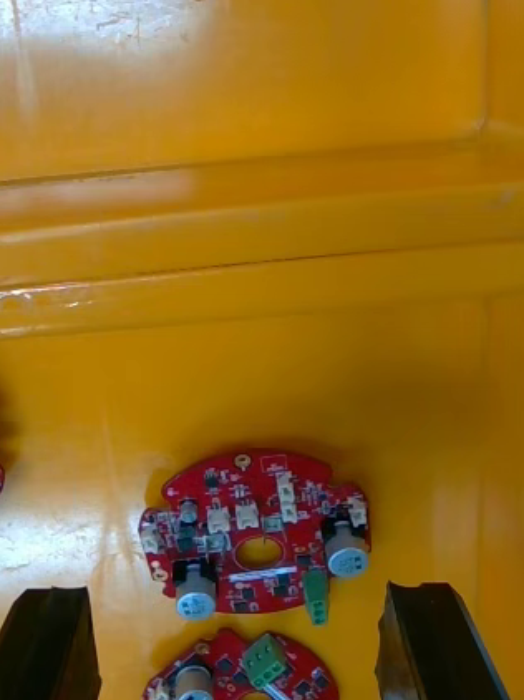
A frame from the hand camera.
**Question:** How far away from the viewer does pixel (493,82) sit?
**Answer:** 0.209 m

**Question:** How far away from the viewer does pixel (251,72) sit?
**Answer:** 0.209 m

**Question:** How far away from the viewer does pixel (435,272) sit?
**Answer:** 0.172 m

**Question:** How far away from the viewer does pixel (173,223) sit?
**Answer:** 0.164 m

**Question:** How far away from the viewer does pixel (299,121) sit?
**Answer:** 0.216 m

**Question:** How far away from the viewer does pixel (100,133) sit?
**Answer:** 0.215 m

